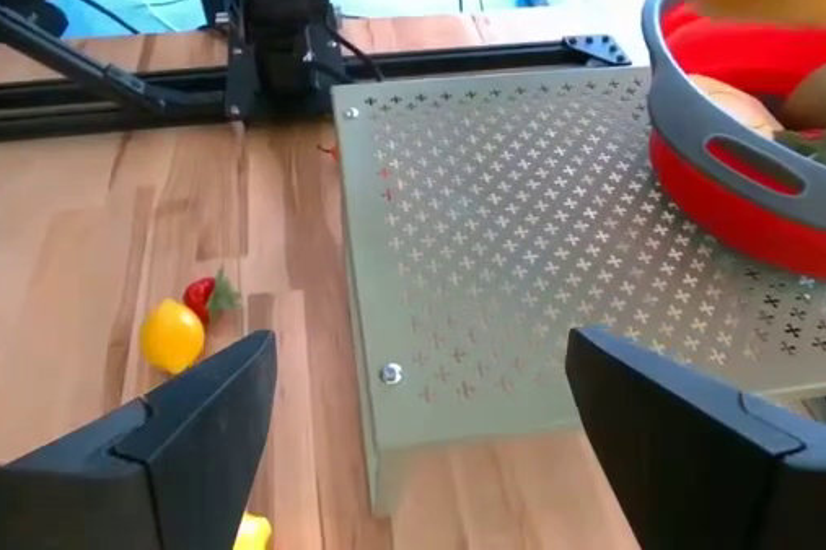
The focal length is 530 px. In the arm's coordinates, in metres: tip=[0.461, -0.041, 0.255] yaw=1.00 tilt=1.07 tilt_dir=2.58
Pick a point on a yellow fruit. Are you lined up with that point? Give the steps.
Yellow fruit: pixel (173, 337)
Where the gripper would land if lowered vertically: below the picture
Offset right in the picture ≈ -0.159 m
Offset up in the picture ≈ 0.137 m
Picture right, in the arm's axes = (cos(yaw), sin(yaw)) = (cos(1.00), sin(1.00)) = (0.540, 0.841)
Picture up, in the arm's axes = (-sin(yaw), cos(yaw)) = (-0.841, 0.540)
Move = offset right × picture right + offset up × picture up = -0.159 × (0.540, 0.841) + 0.137 × (-0.841, 0.540) = (-0.201, -0.060) m
Goal = tip + move = (0.461, -0.041) + (-0.201, -0.060) = (0.260, -0.101) m
Distance to move = √((-0.201)² + (-0.060)²) = 0.210 m
Lined up (within 0.02 m)? 0.210 ≥ 0.02, so no
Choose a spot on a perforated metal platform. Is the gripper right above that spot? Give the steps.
Perforated metal platform: pixel (535, 241)
Where the gripper would land if lowered vertically: below the picture
Offset right in the picture ≈ 0.063 m
Offset up in the picture ≈ 0.120 m
Picture right, in the arm's axes = (cos(yaw), sin(yaw)) = (cos(1.00), sin(1.00)) = (0.540, 0.841)
Picture up, in the arm's axes = (-sin(yaw), cos(yaw)) = (-0.841, 0.540)
Move = offset right × picture right + offset up × picture up = 0.063 × (0.540, 0.841) + 0.120 × (-0.841, 0.540) = (-0.067, 0.118) m
Goal = tip + move = (0.461, -0.041) + (-0.067, 0.118) = (0.394, 0.077) m
Distance to move = √((-0.067)² + 0.118²) = 0.136 m
Lined up (within 0.02 m)? 0.136 ≥ 0.02, so no
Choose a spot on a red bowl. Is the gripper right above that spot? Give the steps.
Red bowl: pixel (763, 192)
Where the gripper would land if lowered vertically: below the picture
Offset right in the picture ≈ 0.118 m
Offset up in the picture ≈ 0.074 m
Picture right, in the arm's axes = (cos(yaw), sin(yaw)) = (cos(1.00), sin(1.00)) = (0.540, 0.841)
Picture up, in the arm's axes = (-sin(yaw), cos(yaw)) = (-0.841, 0.540)
Move = offset right × picture right + offset up × picture up = 0.118 × (0.540, 0.841) + 0.074 × (-0.841, 0.540) = (0.001, 0.139) m
Goal = tip + move = (0.461, -0.041) + (0.001, 0.139) = (0.462, 0.098) m
Distance to move = √(0.001² + 0.139²) = 0.139 m
Lined up (within 0.02 m)? 0.139 ≥ 0.02, so no
